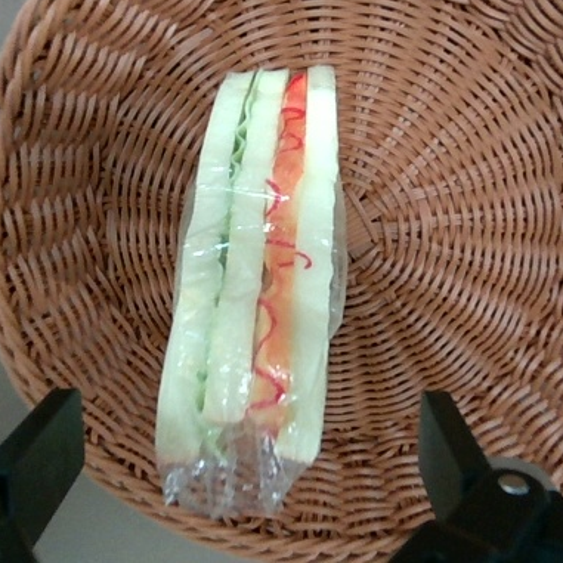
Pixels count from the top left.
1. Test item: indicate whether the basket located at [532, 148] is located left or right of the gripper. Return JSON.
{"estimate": "right"}
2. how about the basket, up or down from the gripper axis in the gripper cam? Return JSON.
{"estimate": "up"}
